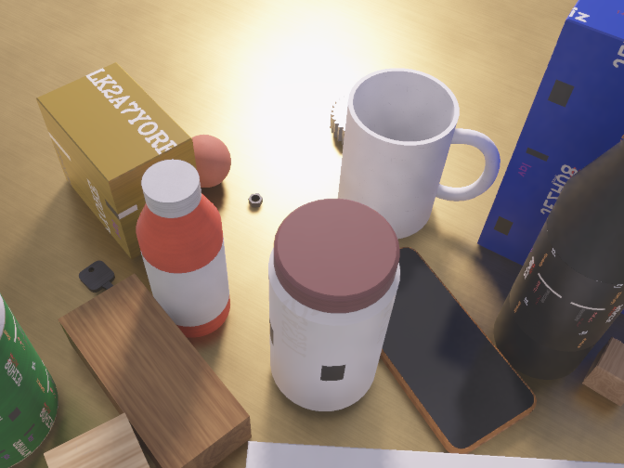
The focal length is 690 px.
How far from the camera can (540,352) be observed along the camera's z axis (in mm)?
420

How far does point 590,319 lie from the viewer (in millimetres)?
381

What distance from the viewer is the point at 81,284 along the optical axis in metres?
0.473

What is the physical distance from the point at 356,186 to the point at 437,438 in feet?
0.570

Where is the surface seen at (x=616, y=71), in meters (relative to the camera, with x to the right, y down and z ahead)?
(0.156, -0.084, 0.354)

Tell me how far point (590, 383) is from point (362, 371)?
0.515ft

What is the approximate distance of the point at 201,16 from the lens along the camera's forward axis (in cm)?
65.4

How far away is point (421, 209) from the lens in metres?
0.488

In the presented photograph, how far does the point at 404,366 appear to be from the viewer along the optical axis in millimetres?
437

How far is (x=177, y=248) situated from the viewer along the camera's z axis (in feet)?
1.236

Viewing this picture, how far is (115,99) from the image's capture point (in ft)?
1.515

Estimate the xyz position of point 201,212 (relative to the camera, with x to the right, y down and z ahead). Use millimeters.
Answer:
(-61, -12, 376)

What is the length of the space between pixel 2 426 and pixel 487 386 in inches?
11.04

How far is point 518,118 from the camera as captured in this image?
58.8 cm

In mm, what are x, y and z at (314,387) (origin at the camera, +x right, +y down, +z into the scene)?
(1, 88, 393)
